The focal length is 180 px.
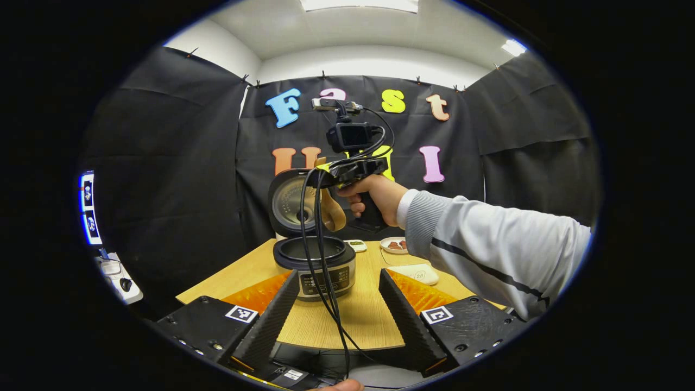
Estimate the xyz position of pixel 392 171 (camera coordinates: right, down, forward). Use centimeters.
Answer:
(32.1, -20.6, 119.9)

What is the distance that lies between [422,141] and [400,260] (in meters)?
0.979

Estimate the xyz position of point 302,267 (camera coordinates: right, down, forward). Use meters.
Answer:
(-0.110, 0.199, 0.387)

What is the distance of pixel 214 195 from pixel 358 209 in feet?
3.385

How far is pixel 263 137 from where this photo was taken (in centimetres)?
107.6

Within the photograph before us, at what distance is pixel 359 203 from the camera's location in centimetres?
31.8

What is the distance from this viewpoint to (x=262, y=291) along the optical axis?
100 mm

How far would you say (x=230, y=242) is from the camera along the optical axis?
0.959m

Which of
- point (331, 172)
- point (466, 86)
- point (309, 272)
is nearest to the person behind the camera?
point (331, 172)

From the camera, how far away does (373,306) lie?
1.266 ft

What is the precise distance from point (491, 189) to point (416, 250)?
1.304 m

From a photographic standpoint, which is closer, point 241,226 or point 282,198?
point 282,198

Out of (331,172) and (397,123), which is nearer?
(331,172)

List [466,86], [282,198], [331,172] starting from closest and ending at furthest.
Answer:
1. [331,172]
2. [282,198]
3. [466,86]

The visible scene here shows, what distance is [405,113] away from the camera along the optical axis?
1.145 metres

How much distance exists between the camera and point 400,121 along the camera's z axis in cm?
115.2

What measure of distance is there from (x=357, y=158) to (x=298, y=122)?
1054 millimetres

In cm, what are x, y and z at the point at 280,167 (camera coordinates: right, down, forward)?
(-45.5, -22.9, 110.2)

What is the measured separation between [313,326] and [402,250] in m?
0.594

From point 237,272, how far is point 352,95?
1.435 metres

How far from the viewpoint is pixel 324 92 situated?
1.099m

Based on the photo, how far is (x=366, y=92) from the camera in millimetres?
1112

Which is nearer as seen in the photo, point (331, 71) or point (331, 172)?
point (331, 172)
